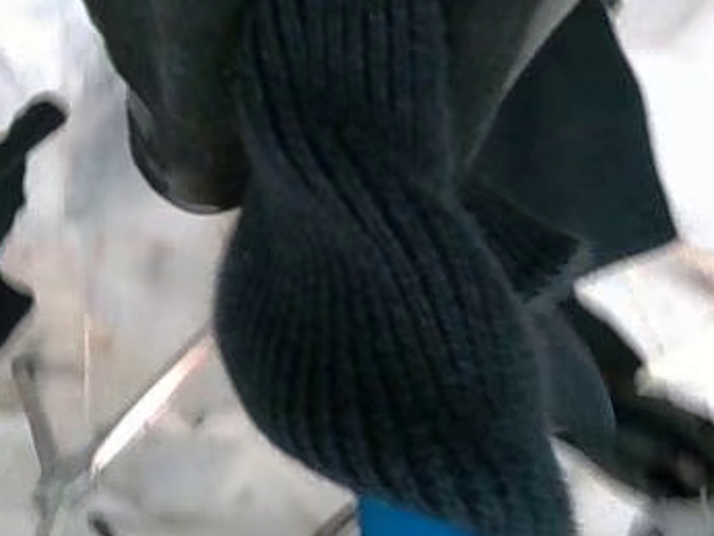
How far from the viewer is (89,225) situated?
3.414ft

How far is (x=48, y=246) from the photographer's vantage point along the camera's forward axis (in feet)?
3.485

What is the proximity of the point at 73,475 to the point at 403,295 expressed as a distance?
89.5cm

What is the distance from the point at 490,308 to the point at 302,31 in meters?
0.023

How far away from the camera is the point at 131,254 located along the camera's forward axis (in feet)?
3.477

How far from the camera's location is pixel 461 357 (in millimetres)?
59

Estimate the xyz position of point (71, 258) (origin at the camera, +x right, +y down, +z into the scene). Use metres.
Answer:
(-0.377, -0.012, 1.070)

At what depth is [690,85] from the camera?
90.8 centimetres

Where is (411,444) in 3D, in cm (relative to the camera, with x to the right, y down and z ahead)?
(0.4, 1.2, 5.8)

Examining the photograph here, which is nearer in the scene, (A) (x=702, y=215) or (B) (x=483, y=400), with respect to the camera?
(B) (x=483, y=400)

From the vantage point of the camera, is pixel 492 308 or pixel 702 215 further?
pixel 702 215

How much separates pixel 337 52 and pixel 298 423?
2.6cm

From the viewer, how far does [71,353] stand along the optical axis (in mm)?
1155

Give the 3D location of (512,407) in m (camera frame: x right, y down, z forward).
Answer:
(0.011, 0.010, 0.059)

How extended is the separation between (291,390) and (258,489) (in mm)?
1260

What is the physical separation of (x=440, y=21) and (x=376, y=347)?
24 millimetres

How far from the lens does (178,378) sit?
0.947 m

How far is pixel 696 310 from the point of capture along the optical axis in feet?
3.464

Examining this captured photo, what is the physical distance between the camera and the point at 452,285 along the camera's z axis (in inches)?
2.31

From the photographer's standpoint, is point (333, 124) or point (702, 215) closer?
point (333, 124)
